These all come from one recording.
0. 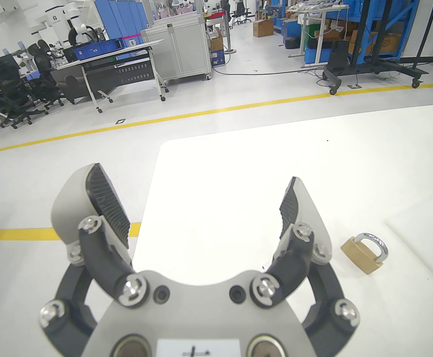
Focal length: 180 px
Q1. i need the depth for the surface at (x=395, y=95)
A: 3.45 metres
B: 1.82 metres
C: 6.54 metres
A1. B

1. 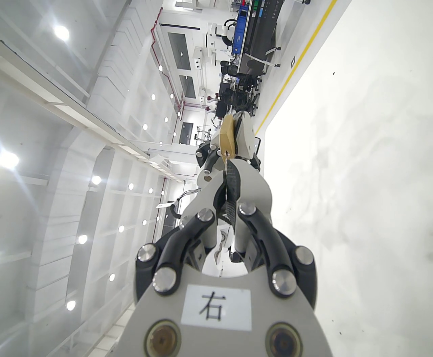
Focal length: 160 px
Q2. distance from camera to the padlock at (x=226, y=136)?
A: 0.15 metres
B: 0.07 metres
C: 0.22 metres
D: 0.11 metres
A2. A

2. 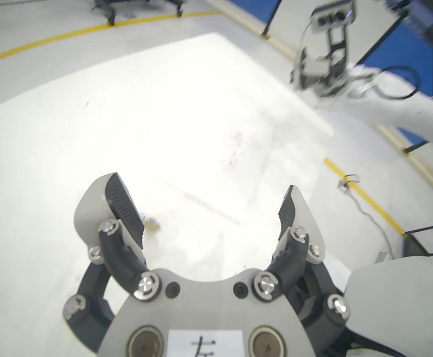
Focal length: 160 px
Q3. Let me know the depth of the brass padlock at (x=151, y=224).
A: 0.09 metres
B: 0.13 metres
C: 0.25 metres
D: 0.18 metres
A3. C

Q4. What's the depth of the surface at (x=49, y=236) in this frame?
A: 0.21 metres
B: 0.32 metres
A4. A

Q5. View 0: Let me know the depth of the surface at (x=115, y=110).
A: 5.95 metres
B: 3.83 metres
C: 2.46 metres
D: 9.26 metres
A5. C

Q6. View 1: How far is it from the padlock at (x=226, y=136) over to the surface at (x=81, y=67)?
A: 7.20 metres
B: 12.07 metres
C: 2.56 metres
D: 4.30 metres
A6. D

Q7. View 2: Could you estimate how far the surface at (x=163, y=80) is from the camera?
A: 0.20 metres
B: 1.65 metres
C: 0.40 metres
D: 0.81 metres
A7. C

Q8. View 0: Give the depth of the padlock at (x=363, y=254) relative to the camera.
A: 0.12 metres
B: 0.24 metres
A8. B

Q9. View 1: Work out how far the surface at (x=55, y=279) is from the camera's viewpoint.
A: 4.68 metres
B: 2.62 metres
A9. B

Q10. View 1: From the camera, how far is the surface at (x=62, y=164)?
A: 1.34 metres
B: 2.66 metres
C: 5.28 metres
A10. B

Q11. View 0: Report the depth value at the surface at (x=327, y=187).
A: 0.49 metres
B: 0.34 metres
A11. B

